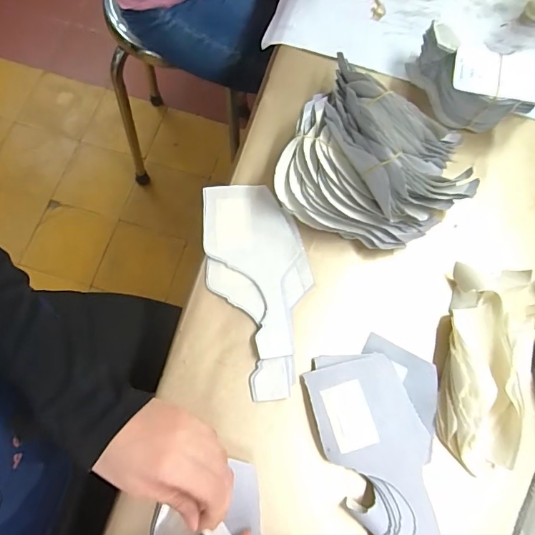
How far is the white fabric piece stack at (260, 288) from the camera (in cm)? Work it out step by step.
Opposite edges: (252, 185), (268, 401)
Physical size ≈ 21.2 cm
Apparent size = √((268 - 252)² + (401 - 185)²) = 217 px
Focal length ≈ 430 px
Distance = focal length × physical size / apparent size = 430 × 21.2 / 217 = 42.0 cm
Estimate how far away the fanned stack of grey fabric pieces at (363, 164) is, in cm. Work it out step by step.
Opposite edges: (297, 121), (439, 220)
Physical size ≈ 17.4 cm
Apparent size = √((439 - 297)² + (220 - 121)²) = 173 px
Distance = focal length × physical size / apparent size = 430 × 17.4 / 173 = 43.2 cm
